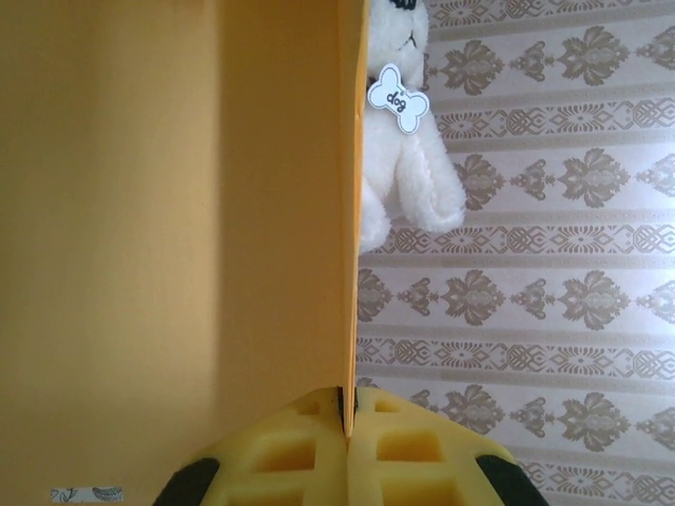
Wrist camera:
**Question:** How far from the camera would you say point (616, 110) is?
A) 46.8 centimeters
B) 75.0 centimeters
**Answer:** A) 46.8 centimeters

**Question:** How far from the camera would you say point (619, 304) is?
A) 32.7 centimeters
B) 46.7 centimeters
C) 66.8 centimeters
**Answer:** B) 46.7 centimeters

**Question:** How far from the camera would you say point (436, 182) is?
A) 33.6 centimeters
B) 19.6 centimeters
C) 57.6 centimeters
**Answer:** A) 33.6 centimeters

